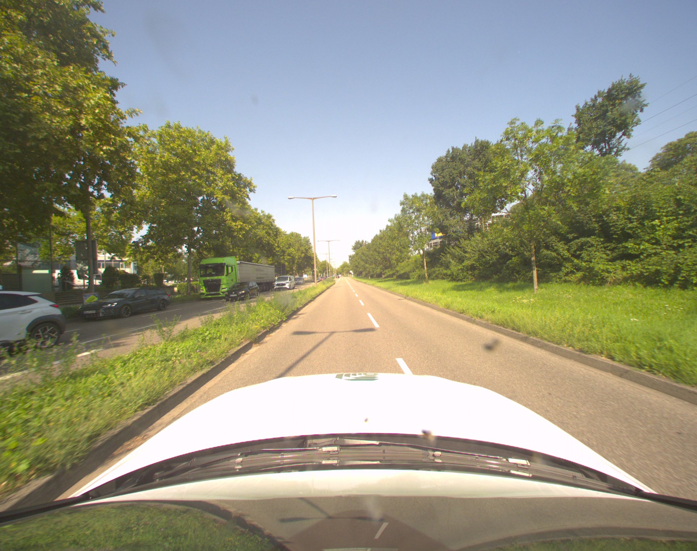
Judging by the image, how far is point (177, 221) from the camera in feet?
65.6

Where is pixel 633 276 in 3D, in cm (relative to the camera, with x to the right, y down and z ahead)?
(1078, 9, 1001)

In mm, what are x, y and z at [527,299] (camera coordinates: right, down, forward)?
(7074, 1036, 10573)

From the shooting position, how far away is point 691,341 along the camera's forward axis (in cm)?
384

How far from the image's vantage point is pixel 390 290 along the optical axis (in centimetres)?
2380

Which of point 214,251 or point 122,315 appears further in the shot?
point 214,251

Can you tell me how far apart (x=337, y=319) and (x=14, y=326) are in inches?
312

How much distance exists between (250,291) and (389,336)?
643 inches

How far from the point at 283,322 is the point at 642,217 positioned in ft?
50.0

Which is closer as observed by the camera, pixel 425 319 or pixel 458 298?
pixel 425 319

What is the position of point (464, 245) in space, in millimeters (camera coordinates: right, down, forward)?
(10693, -2733, 25056)

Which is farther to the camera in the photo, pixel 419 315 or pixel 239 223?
pixel 239 223

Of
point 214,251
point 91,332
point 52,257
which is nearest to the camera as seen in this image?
point 91,332

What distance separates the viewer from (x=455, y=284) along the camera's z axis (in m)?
20.9

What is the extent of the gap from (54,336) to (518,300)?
1503cm

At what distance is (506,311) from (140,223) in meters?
24.6

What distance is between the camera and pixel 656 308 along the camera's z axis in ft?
21.8

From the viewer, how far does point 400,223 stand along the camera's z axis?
82.9 feet

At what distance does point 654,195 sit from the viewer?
11.4 metres

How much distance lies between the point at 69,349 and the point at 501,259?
2091 centimetres

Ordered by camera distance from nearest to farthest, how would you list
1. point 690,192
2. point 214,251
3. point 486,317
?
point 486,317
point 690,192
point 214,251

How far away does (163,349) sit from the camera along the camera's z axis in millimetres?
4696

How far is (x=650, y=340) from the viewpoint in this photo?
4161 millimetres
